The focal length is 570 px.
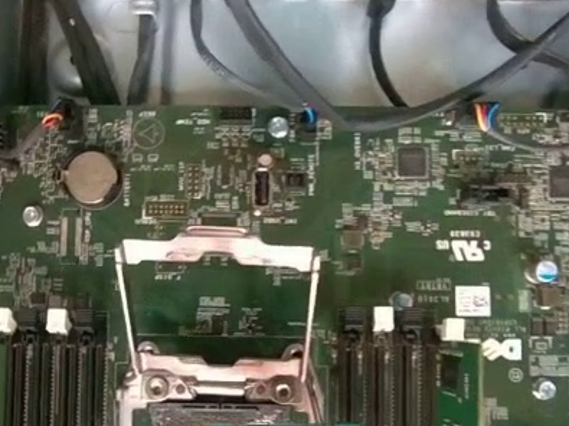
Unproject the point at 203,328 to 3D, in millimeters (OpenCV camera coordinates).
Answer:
(-30, 44, 212)

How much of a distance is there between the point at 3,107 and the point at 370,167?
0.477 ft

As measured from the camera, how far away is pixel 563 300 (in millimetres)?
219

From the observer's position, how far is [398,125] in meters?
0.220

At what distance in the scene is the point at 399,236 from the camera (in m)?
0.220

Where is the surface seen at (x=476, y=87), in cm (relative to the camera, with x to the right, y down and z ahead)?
(7.0, -4.6, 21.9)

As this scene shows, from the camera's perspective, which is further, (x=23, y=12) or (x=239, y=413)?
(x=23, y=12)

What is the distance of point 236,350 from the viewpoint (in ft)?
0.692

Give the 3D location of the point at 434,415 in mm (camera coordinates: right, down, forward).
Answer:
(54, 73, 202)

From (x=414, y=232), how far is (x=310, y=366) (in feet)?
0.211

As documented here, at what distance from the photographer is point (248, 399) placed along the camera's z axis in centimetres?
20.4

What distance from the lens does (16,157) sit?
22.0 cm

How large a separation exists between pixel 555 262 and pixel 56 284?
0.623 feet

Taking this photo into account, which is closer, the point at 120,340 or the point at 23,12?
the point at 120,340

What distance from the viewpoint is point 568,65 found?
22.6cm

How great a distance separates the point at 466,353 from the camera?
0.187 metres

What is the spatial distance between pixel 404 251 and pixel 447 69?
8.1cm

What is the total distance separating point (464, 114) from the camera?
0.229m

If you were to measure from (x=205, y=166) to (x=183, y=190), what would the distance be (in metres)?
0.013

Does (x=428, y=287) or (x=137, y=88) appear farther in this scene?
(x=137, y=88)

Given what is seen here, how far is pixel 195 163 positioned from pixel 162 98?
0.039 meters
